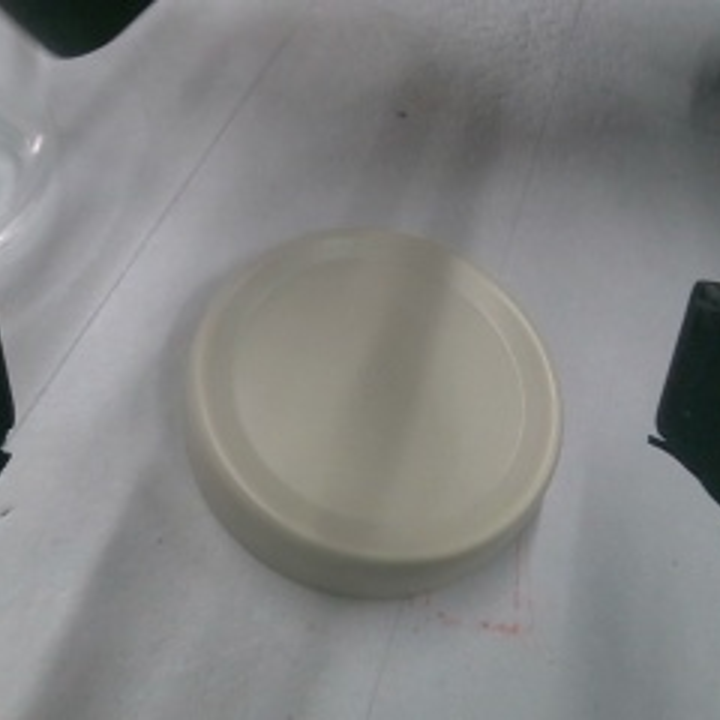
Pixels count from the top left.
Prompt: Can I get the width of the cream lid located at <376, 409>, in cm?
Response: 8.1

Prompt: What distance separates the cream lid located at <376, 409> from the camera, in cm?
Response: 13.7

